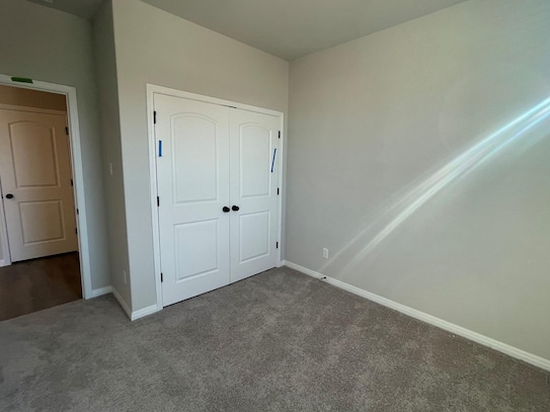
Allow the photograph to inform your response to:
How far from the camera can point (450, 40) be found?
6.71 ft

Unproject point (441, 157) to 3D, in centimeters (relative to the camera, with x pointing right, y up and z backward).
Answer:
(144, 42, -218)

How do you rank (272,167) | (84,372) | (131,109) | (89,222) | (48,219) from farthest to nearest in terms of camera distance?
(48,219) > (272,167) > (89,222) > (131,109) > (84,372)

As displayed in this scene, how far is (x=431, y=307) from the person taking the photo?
7.74 feet

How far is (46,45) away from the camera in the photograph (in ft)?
7.93

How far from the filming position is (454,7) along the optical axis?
199 centimetres

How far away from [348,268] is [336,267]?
0.17m

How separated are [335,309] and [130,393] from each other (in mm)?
1755

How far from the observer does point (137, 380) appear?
1.83 m

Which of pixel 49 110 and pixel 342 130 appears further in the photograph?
pixel 49 110

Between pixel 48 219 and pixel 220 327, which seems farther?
pixel 48 219

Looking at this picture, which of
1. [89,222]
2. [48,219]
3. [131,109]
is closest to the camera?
[131,109]

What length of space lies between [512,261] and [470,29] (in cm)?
183

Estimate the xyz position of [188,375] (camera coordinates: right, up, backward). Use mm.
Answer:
(-573, -1146, -1863)

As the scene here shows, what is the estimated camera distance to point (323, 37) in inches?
104

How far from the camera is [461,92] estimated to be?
203 centimetres

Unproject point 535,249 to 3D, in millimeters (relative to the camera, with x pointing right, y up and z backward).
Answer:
(1907, -318, -1806)

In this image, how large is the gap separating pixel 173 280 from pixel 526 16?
11.8 feet

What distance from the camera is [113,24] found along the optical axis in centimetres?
212

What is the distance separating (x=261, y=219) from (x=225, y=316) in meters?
1.26

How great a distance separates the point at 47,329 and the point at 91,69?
2.37 metres

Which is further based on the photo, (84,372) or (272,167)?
(272,167)

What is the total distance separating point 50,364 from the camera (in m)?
1.97
